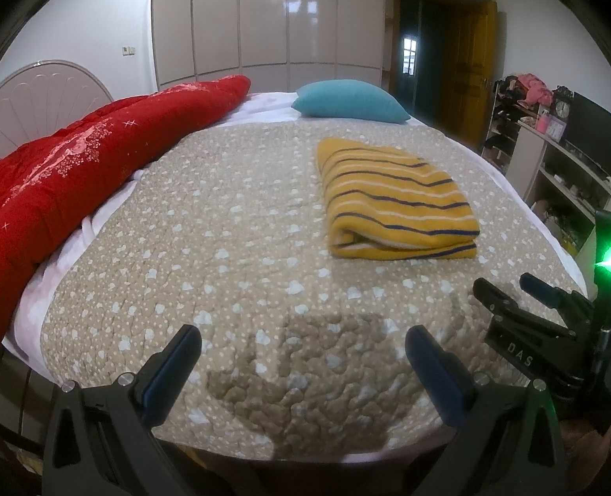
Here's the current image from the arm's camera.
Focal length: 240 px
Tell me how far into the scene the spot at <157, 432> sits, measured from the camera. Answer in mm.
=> 137 mm
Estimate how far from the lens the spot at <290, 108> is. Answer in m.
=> 0.941 m
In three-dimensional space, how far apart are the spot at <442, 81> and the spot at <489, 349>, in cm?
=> 368.5 cm
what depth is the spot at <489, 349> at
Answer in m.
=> 0.187 m
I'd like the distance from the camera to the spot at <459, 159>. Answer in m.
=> 0.533 m
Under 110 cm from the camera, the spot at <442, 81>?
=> nope
